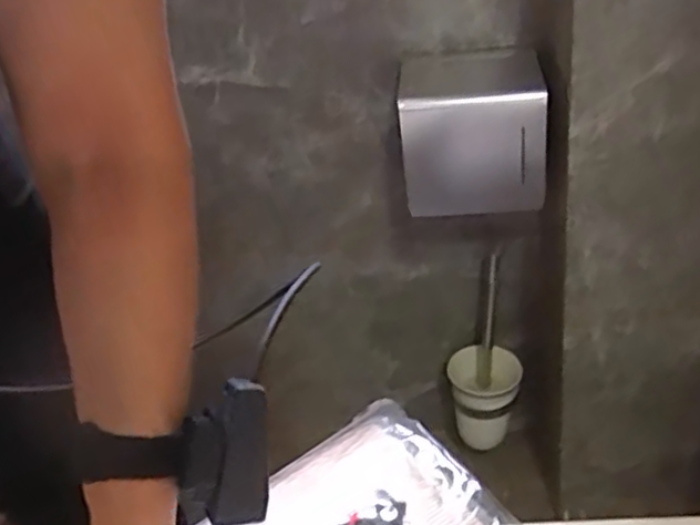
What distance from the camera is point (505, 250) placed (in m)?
0.955

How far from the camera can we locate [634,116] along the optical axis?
0.639 meters

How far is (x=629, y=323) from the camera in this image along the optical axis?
764 millimetres

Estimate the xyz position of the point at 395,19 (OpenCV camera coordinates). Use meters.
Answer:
(0.052, -0.270, 0.800)

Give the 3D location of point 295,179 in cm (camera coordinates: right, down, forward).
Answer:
(-6.8, -10.3, 90.9)

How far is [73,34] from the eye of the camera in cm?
30.9

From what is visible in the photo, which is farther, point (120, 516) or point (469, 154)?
point (469, 154)

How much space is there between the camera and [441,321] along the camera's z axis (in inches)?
40.30

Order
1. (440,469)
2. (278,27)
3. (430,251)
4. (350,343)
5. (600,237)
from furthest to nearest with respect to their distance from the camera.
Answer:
(350,343)
(430,251)
(278,27)
(600,237)
(440,469)

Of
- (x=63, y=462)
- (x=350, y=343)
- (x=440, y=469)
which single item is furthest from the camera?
(x=350, y=343)

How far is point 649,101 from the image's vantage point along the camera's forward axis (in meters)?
0.631

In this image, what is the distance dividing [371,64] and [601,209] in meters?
0.311

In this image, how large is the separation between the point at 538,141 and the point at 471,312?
0.339m

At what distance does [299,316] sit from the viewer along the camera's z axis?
107.6 cm

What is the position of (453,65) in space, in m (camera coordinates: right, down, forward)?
(0.114, -0.215, 0.785)

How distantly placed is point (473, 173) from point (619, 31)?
0.219m

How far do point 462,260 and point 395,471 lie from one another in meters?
0.498

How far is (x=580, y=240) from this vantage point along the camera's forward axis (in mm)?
716

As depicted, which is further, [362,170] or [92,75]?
[362,170]

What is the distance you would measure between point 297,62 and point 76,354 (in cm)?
54.7

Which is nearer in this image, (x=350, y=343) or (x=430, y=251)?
(x=430, y=251)

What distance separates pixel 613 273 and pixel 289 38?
440 mm

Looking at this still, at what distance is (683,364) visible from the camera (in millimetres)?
793
